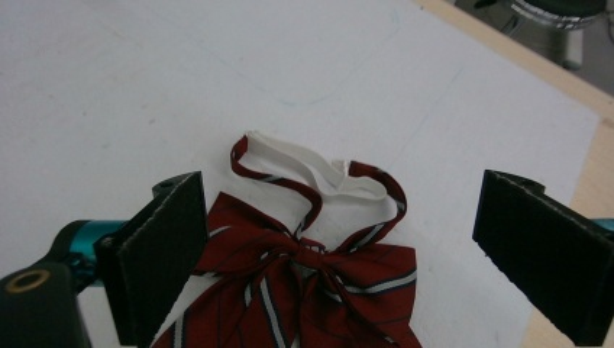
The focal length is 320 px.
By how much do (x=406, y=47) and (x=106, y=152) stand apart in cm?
26.5

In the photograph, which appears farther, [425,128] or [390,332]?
[425,128]

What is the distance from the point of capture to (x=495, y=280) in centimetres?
19.9

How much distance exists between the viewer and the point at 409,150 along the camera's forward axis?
0.785ft

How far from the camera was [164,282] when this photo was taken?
0.244 ft

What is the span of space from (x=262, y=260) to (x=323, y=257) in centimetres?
3.4

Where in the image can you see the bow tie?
[312,289]

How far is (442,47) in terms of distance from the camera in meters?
0.304

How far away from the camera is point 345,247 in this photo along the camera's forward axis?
18.5 cm

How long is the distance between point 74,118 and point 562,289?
265mm

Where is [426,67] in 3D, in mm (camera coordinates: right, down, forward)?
(109, -97, 286)

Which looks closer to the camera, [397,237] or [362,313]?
[362,313]

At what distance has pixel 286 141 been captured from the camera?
0.226m

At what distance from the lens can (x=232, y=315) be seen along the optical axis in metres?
0.168

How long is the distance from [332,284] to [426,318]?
62 mm

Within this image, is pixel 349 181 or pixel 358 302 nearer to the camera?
pixel 358 302

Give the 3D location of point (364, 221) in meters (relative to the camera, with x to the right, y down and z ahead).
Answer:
(0.038, 0.031, 0.207)

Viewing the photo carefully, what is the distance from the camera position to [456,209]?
0.220 meters
